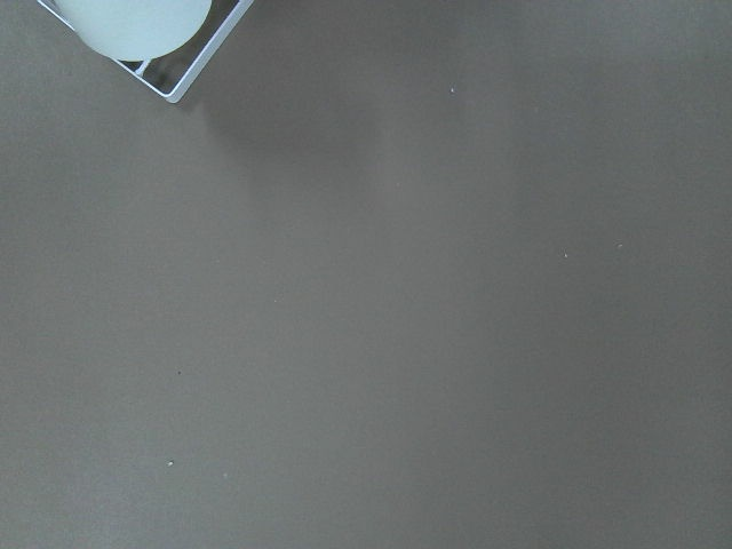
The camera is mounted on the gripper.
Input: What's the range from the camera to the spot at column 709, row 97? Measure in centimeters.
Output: The camera is 37.4 cm from the spot at column 709, row 97.
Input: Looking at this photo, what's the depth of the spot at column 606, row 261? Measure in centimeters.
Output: It's roughly 37.4 cm from the lens.
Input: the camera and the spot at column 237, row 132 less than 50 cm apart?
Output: yes
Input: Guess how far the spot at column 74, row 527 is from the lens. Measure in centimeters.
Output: Somewhere near 36.1 cm.
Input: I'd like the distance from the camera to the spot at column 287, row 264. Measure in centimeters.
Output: 36.2 cm.
